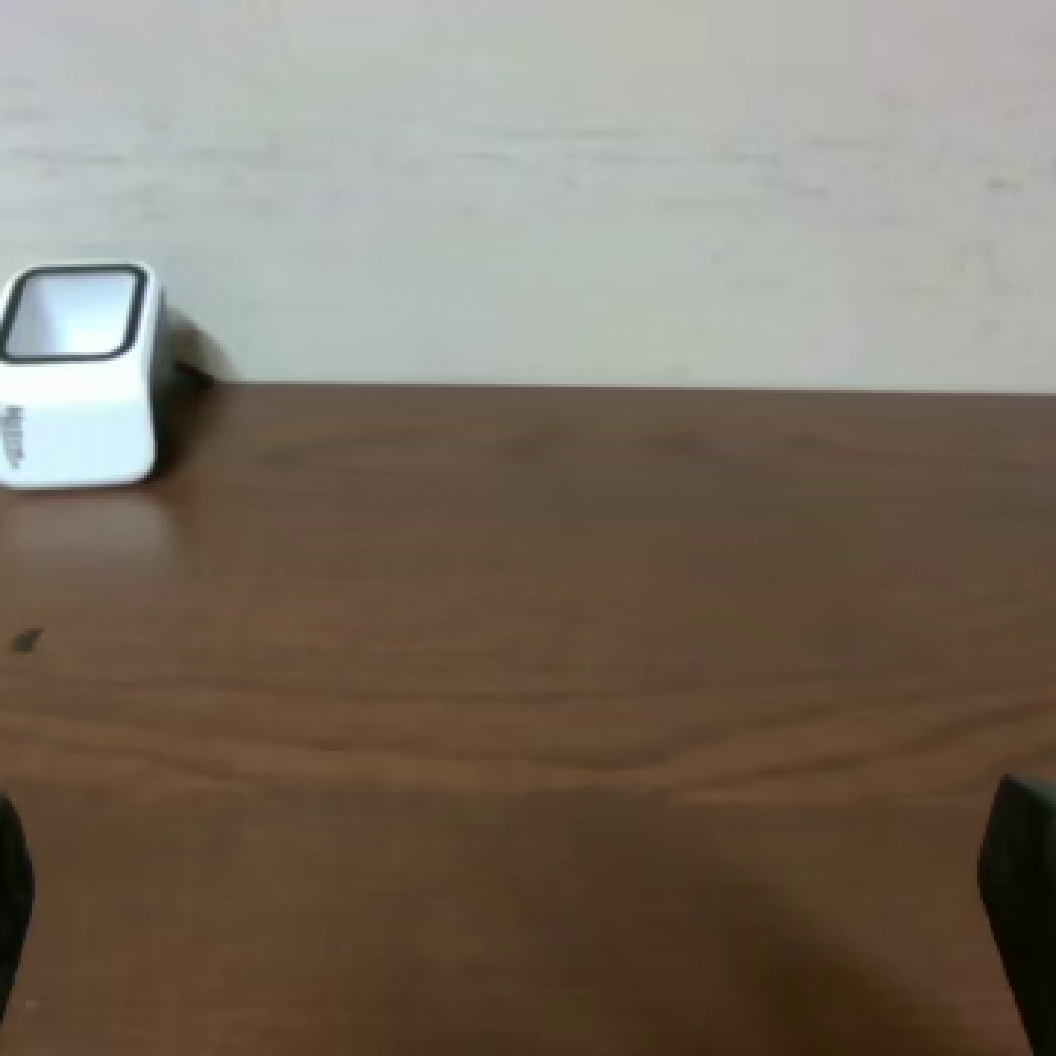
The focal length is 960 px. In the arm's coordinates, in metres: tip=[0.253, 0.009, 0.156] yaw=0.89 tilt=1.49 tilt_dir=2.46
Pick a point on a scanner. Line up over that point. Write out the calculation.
Scanner: pixel (74, 374)
Going straight down, the gripper lands: below the picture
Error right in the picture: about -0.208 m
Error up in the picture: about 0.379 m
Picture right, in the arm's axes = (cos(yaw), sin(yaw)) = (cos(0.89), sin(0.89)) = (0.629, 0.777)
Picture up, in the arm's axes = (-sin(yaw), cos(yaw)) = (-0.777, 0.629)
Move = error right * picture right + error up * picture up = -0.208 * (0.629, 0.777) + 0.379 * (-0.777, 0.629) = (-0.425, 0.077) m
Goal = tip + move = (0.253, 0.009) + (-0.425, 0.077) = (-0.172, 0.086) m
Distance to move = sqrt((-0.425)^2 + 0.077^2) = 0.432 m
Lined up before the move (within 0.02 m)? 0.432 >= 0.02, so no
